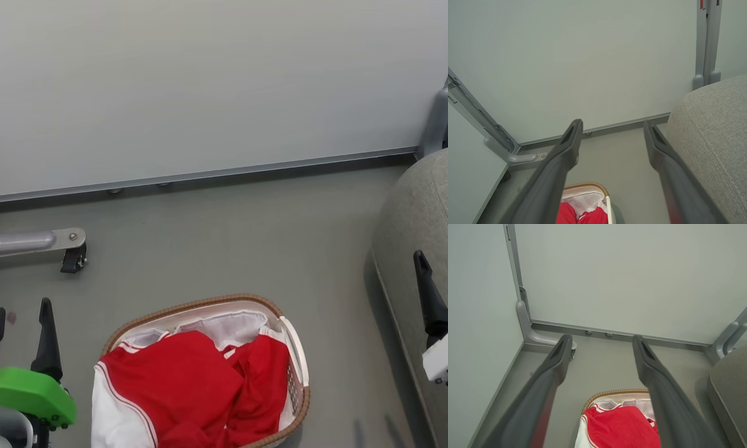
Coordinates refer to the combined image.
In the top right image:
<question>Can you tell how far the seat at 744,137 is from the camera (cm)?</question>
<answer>20.7 centimeters.</answer>
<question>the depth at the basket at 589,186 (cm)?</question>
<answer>46.0 centimeters.</answer>
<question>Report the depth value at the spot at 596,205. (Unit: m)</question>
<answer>0.475 meters.</answer>
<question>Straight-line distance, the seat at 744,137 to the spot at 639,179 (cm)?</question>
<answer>42.1 centimeters.</answer>
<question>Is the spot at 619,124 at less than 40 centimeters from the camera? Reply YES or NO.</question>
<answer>NO.</answer>
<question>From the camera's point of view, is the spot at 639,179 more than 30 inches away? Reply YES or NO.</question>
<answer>NO.</answer>
